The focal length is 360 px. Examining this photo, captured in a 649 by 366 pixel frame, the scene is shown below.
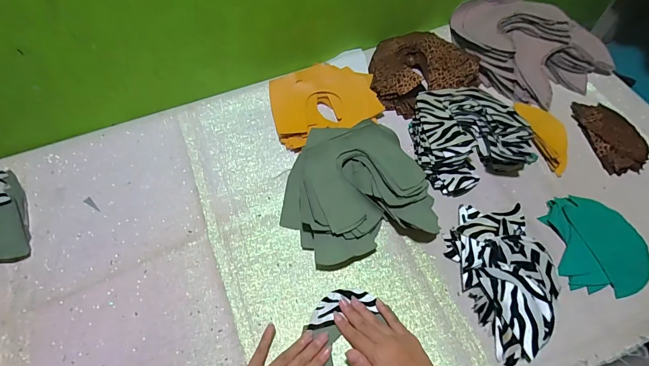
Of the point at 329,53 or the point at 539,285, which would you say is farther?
the point at 329,53

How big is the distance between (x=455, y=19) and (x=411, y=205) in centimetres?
44.0

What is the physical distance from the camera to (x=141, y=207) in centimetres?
55.9

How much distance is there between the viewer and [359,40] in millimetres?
698

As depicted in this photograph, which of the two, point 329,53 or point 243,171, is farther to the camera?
point 329,53

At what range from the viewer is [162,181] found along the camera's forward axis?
580 millimetres

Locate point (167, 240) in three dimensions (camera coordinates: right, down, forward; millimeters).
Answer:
(-233, 84, 530)

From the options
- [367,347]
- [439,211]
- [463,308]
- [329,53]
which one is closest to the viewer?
[367,347]

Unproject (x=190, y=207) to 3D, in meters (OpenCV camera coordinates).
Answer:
(-0.209, 0.038, 0.556)

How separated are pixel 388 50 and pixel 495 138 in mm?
263

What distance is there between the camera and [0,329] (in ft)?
1.544

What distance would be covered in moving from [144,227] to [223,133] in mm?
198

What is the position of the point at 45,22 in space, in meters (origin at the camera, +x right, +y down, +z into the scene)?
(-0.370, -0.213, 0.474)

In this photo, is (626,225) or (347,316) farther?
(626,225)

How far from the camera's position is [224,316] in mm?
475

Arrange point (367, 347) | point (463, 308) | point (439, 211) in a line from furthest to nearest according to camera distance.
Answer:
point (439, 211)
point (463, 308)
point (367, 347)

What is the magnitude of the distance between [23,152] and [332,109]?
0.534 metres

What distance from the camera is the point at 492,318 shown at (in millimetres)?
455

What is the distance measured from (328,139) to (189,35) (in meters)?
0.283

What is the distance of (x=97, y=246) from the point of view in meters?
0.526

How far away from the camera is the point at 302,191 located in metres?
0.514

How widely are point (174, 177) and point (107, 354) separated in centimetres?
26.3

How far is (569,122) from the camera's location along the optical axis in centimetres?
60.7
